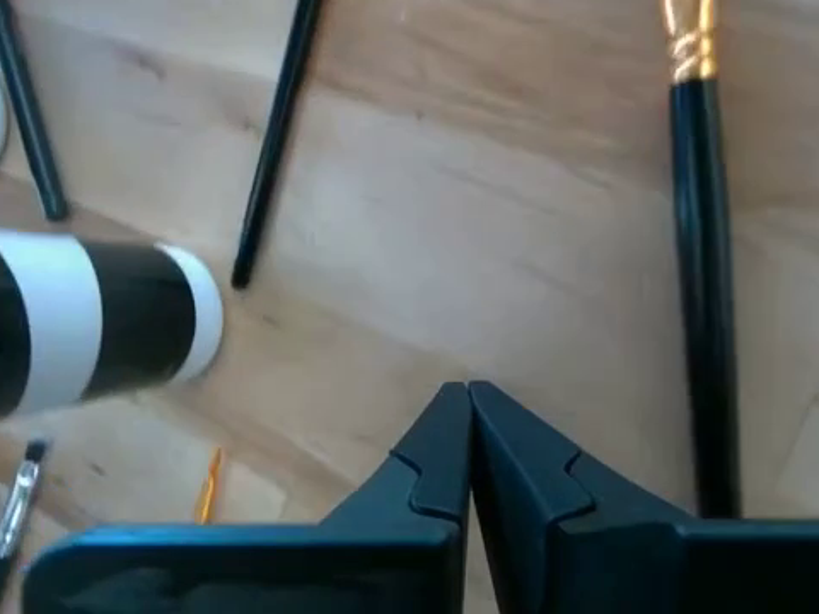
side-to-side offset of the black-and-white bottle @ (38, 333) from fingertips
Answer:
0.074 metres to the left
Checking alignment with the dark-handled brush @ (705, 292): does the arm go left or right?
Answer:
right
